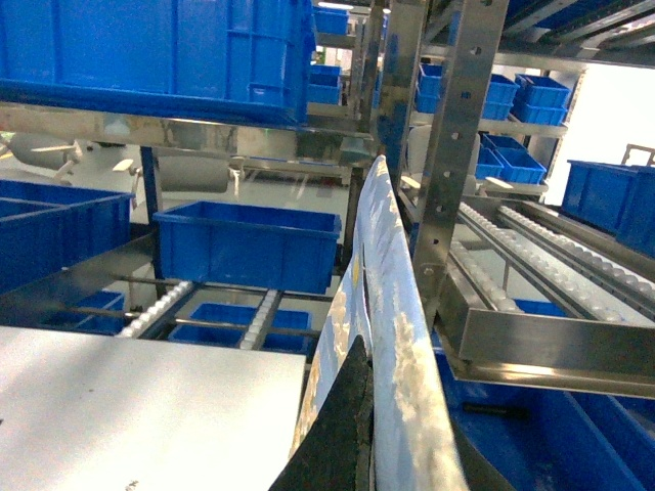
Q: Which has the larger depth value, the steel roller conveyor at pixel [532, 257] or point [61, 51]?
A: the steel roller conveyor at pixel [532, 257]
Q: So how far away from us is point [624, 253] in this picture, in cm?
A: 90.1cm
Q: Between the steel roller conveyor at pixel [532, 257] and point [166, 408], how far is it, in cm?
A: 74.7cm
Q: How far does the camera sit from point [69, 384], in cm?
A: 56.1cm
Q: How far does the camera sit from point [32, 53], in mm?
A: 474mm
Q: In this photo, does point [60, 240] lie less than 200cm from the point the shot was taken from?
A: yep
